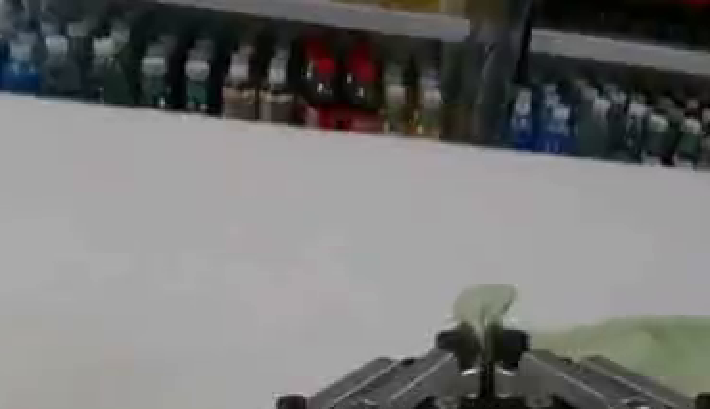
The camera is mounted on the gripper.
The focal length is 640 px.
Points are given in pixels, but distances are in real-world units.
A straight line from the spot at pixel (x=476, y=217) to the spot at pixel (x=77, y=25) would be one hundred six centimetres long.
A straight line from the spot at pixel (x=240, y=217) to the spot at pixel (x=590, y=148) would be one hundred five centimetres long.
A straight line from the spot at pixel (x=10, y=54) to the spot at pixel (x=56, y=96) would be ten centimetres long.
